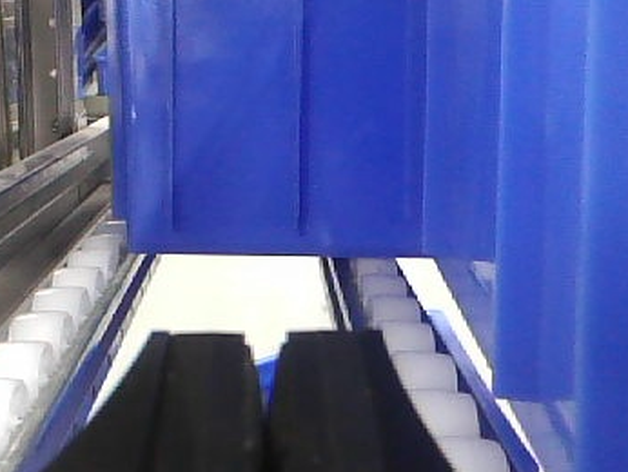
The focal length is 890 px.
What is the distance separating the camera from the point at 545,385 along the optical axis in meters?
0.24

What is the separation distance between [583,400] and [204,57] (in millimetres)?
308

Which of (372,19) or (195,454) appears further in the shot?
(372,19)

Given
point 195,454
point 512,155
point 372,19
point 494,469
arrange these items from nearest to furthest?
point 195,454 < point 512,155 < point 494,469 < point 372,19

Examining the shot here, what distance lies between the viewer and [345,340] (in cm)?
10.6

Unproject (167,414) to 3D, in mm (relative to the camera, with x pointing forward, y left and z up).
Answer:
(95, 15, -18)

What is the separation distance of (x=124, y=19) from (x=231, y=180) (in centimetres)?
11.2

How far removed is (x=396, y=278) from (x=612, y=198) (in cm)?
39.7

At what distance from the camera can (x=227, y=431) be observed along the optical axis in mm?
92

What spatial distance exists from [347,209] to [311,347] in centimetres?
40.6

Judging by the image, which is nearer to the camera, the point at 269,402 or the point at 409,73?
the point at 269,402

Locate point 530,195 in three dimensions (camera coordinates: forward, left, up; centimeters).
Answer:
(23.1, -5.4, 1.1)

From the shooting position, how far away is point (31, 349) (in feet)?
1.36

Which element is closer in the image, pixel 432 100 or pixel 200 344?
pixel 200 344

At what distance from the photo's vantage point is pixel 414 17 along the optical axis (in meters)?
0.46

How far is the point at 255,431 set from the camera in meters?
0.09

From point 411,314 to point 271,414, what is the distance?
43.9 centimetres

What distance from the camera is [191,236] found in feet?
1.69

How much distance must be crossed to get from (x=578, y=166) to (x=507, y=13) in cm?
5.6

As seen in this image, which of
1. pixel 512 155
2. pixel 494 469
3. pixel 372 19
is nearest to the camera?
pixel 512 155

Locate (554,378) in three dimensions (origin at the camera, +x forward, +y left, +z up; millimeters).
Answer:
(233, -59, -34)

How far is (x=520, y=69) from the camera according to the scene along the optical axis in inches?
9.11

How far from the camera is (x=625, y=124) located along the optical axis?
0.18 metres
